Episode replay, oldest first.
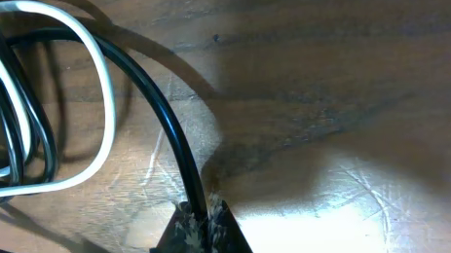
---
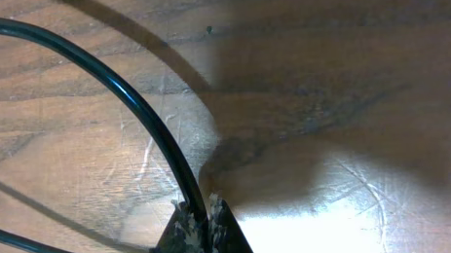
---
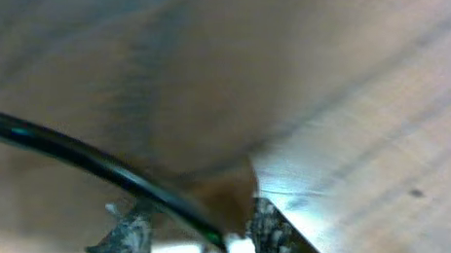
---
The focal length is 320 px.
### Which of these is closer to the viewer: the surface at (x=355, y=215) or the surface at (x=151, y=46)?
the surface at (x=151, y=46)

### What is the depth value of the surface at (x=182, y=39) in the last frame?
About 8.3 cm from the camera.

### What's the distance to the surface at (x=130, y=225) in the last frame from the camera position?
Roughly 7.8 cm from the viewpoint.

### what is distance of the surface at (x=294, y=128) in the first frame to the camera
8.7 cm.

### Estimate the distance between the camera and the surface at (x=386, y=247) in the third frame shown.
About 11.0 cm.

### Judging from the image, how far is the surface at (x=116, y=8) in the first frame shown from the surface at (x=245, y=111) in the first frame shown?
My estimate is 4.7 cm.

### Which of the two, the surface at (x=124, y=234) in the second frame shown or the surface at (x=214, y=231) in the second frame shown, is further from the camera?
The surface at (x=124, y=234) in the second frame shown is the more distant one.

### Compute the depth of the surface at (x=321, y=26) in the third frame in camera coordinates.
It's about 8.8 cm away.

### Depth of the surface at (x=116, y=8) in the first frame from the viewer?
Close to 8.7 cm.

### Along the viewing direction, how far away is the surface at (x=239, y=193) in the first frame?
9.9 cm or so.

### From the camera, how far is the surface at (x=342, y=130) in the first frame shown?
Close to 8.5 cm.

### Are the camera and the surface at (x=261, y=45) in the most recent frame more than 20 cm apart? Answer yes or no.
No

